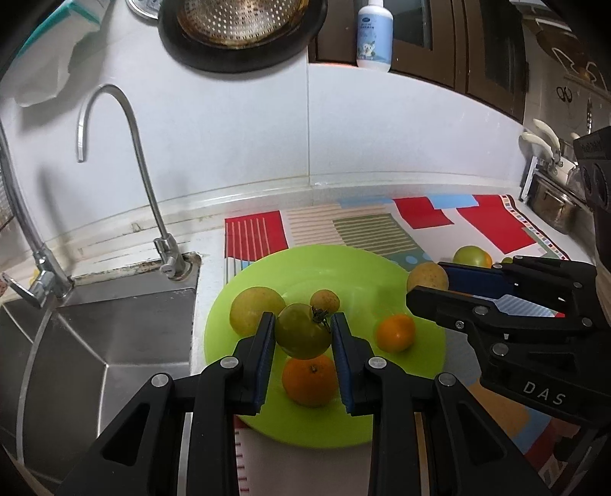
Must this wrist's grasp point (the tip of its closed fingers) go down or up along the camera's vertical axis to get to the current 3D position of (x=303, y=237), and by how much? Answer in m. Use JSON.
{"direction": "up", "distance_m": 0.066}

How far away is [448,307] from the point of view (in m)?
0.104

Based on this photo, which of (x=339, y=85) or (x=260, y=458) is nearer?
(x=260, y=458)

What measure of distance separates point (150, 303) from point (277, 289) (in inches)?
7.29

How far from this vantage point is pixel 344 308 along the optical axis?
0.765 ft

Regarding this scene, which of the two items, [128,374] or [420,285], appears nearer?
[420,285]

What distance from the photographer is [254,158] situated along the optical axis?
0.332 meters

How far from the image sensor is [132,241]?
0.334 meters

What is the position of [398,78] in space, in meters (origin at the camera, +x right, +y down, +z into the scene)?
(0.159, -0.303, 0.281)

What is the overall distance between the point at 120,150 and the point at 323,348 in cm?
39.1

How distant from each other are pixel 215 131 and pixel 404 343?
0.353 metres

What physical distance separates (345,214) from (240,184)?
6.92 inches

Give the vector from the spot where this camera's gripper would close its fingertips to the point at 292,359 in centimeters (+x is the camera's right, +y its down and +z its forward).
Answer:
(-0.7, 3.8, 2.9)

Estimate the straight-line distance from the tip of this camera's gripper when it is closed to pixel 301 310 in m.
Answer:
0.020

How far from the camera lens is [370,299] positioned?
239mm

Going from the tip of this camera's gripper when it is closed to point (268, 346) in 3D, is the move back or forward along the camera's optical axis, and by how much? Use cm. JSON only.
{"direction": "back", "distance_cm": 3.5}

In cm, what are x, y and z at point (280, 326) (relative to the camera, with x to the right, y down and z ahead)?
(-1.1, 3.3, 11.1)

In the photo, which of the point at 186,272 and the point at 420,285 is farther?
the point at 186,272

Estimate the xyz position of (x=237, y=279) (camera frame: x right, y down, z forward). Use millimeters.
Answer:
(-71, 21, 246)

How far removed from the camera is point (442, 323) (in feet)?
0.344

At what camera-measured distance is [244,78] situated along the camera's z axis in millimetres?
248

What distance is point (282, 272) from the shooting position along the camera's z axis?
0.864 feet

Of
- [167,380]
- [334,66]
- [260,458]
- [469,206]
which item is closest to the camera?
[167,380]

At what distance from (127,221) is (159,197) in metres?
0.077

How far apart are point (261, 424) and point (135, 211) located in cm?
37.6

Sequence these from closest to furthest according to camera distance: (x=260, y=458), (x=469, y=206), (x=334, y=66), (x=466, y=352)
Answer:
(x=260, y=458) < (x=466, y=352) < (x=334, y=66) < (x=469, y=206)

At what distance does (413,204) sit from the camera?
400 millimetres
